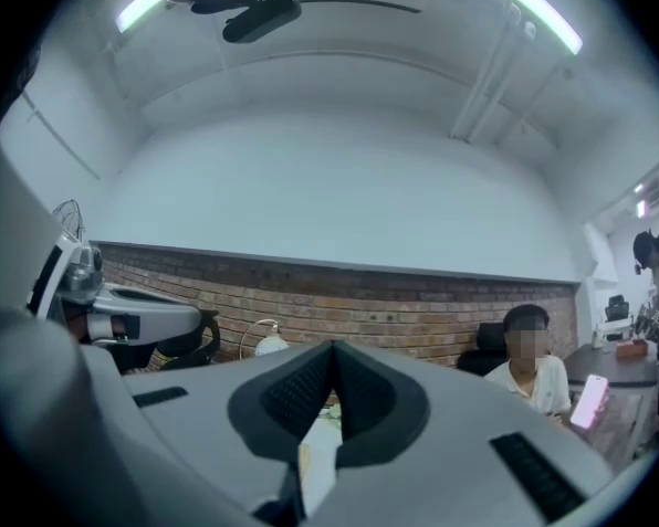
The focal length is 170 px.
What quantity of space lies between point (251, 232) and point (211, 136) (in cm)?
118.6

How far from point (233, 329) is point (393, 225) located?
37.91 inches

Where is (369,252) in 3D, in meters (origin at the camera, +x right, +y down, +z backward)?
(0.184, -0.050, -0.742)

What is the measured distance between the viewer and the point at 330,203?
0.82 m

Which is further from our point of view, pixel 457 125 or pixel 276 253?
pixel 457 125

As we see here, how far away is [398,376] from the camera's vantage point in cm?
6.2

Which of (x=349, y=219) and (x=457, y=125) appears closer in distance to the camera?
(x=349, y=219)

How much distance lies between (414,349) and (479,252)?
2.176 ft

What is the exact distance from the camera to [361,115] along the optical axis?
1116 mm

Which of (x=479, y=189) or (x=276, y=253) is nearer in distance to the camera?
(x=276, y=253)

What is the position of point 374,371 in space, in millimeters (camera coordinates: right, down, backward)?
(21, 52, -70)

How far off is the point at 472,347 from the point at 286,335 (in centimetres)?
102.6

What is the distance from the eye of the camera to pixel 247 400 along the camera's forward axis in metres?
0.04

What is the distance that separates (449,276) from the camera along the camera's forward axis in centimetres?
83.8

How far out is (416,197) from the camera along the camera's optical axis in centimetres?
85.2

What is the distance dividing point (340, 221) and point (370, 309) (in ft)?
1.52

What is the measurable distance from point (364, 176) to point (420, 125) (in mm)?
1010

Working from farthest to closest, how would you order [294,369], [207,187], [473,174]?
[473,174] > [207,187] > [294,369]

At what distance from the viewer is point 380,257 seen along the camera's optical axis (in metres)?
0.73

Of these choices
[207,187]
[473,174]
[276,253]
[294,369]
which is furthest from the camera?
[473,174]

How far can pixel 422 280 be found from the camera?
837 millimetres

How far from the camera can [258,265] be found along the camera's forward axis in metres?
0.86

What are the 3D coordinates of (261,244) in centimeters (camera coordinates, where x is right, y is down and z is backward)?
(-31.9, -8.6, -74.8)
